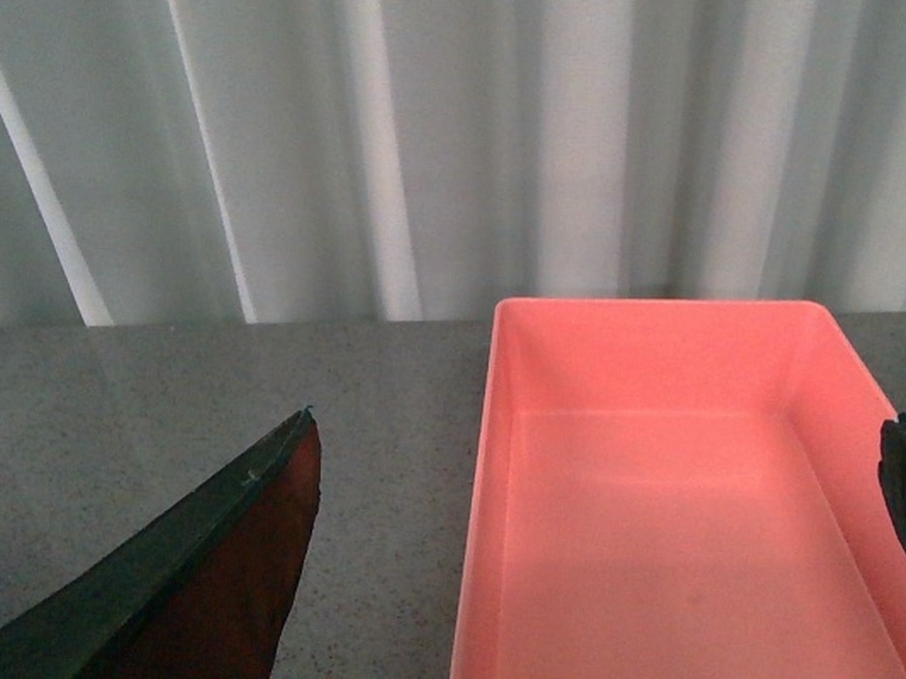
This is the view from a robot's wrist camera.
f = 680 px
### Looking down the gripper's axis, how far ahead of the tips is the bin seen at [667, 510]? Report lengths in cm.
24

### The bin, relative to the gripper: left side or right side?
right

